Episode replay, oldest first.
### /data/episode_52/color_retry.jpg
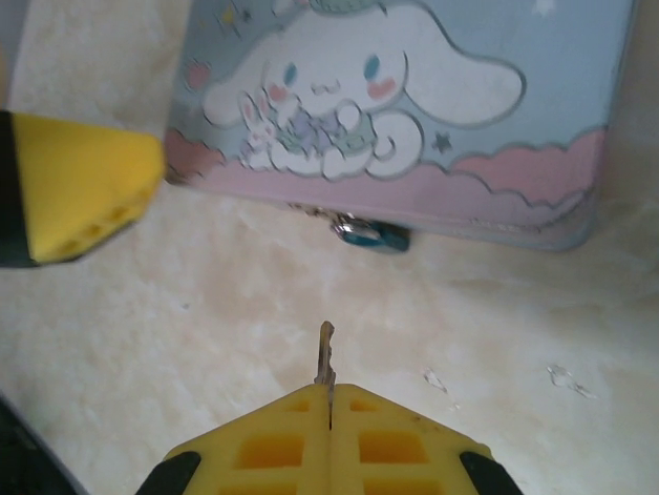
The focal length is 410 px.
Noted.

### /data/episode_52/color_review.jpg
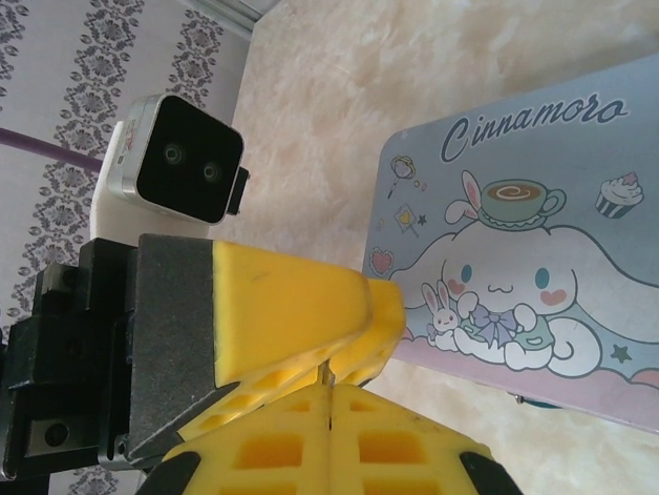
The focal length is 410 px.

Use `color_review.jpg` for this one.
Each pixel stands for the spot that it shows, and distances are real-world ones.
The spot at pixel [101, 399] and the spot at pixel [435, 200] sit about 0.167 m from each other.
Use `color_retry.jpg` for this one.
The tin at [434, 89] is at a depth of 0.119 m.
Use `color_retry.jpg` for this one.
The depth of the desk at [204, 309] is 0.275 m.
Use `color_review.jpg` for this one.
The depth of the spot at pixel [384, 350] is 0.122 m.
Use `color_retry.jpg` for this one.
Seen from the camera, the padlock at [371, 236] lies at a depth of 0.177 m.
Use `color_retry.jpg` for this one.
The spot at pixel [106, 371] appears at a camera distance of 0.332 m.
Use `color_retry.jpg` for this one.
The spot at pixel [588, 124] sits 0.097 m from the camera.
